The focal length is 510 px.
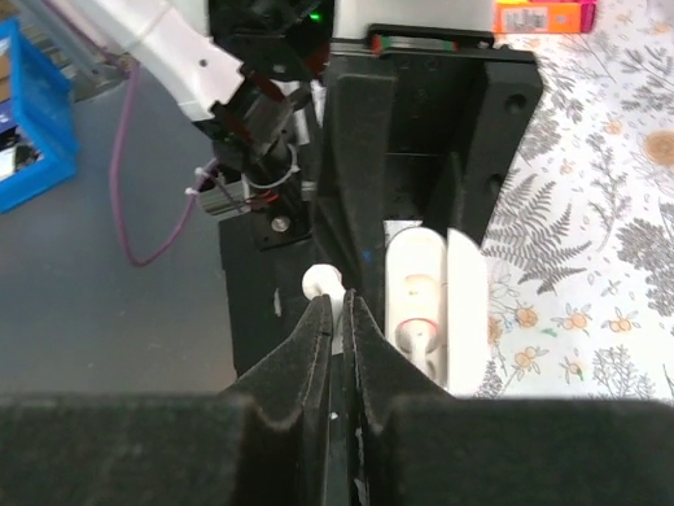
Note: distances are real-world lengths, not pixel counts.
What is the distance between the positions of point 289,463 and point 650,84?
1.984ft

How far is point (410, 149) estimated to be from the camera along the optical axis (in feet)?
0.704

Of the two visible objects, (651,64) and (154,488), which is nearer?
(154,488)

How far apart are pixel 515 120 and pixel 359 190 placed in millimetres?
62

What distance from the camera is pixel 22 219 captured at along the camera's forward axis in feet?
2.281

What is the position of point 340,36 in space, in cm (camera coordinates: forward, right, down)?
(18.5, 0.1, -7.9)

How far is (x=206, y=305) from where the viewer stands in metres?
0.559

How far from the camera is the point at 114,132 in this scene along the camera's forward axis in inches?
28.21

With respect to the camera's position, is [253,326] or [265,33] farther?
[253,326]

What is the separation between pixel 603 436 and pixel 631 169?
1.760ft

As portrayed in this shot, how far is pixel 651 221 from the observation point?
462mm

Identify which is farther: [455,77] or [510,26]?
[510,26]

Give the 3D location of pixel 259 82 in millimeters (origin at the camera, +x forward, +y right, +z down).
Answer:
(474, -72, -160)

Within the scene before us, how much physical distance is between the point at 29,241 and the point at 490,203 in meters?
0.668

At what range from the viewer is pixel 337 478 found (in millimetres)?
451

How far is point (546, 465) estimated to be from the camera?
3.2 cm

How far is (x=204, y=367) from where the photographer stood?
1.737 feet

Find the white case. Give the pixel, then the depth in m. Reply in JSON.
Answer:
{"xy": [420, 305], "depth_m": 0.194}
